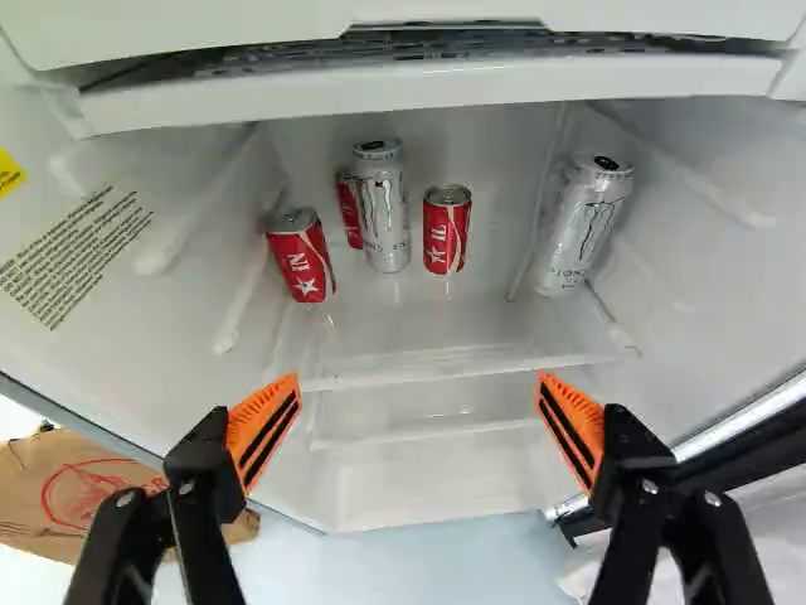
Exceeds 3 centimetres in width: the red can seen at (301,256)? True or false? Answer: true
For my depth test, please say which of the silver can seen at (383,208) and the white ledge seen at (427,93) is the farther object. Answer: the silver can
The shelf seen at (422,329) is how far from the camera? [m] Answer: about 0.552 metres
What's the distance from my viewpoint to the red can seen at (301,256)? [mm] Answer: about 322 millimetres
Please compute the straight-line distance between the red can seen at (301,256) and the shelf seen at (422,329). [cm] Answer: about 28.1 centimetres
